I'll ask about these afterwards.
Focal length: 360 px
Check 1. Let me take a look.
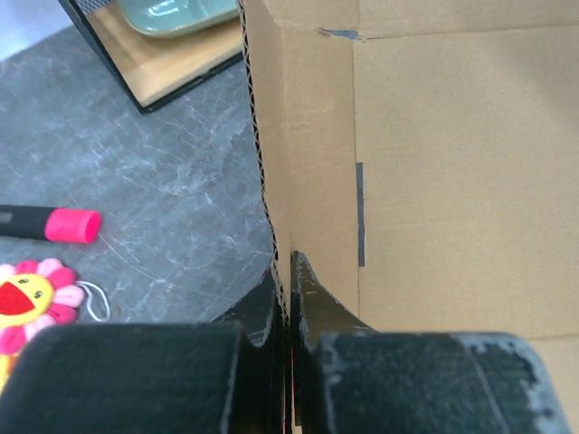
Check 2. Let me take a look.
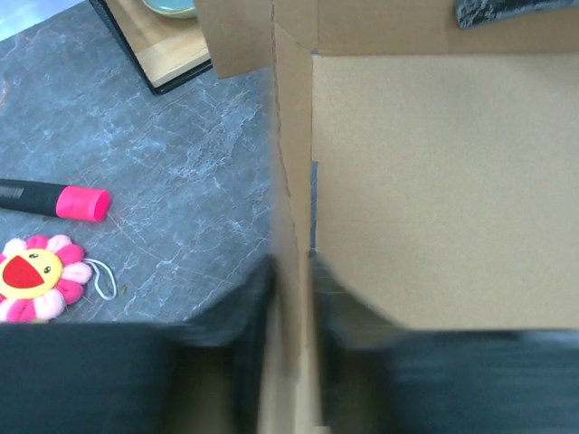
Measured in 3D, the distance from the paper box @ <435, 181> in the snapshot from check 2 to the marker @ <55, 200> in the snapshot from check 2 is 272 millimeters.
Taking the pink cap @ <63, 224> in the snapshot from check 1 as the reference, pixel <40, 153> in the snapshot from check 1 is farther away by 52 millimeters.
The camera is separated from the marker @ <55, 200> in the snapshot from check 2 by 271 millimeters.
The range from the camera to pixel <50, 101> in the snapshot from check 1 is 344 millimeters.
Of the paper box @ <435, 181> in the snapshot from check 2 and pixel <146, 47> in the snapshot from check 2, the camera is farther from pixel <146, 47> in the snapshot from check 2.
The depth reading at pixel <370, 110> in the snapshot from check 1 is 181 millimeters.
